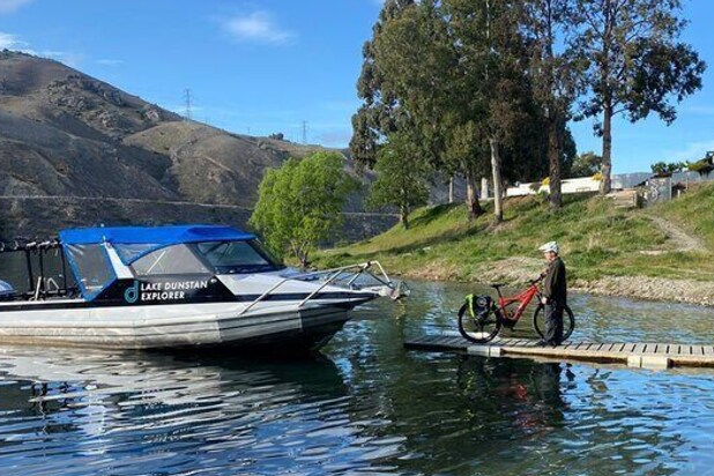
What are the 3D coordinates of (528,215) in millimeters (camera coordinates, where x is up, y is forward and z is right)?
(1925, 62980, 14710)

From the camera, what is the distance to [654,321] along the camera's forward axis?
86.0 ft

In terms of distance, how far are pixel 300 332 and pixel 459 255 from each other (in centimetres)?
3880

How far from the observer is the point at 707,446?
11.0 m

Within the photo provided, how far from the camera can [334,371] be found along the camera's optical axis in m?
17.5

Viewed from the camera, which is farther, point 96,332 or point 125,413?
point 96,332

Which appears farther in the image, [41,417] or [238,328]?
[238,328]

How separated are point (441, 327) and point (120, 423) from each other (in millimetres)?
14161

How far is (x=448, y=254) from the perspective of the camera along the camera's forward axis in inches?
2275

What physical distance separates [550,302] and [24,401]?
40.1 ft

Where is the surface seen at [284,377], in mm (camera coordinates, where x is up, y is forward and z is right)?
(-3162, 16761, -1632)

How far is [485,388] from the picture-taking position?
50.8 feet

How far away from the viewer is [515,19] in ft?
192

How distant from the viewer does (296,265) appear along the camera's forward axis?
72957 mm

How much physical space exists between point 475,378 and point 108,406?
7.80m

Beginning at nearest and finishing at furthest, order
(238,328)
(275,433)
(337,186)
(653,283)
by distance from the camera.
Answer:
(275,433) < (238,328) < (653,283) < (337,186)

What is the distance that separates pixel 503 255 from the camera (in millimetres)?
51759

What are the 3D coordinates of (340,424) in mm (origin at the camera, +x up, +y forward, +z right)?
(-3194, 12569, -284)

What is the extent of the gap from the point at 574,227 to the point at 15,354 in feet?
140

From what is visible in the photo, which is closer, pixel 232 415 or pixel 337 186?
pixel 232 415

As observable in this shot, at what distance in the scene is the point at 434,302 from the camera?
34.7m

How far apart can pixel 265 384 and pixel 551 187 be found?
168ft

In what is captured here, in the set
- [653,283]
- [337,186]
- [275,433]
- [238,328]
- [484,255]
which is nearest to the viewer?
[275,433]
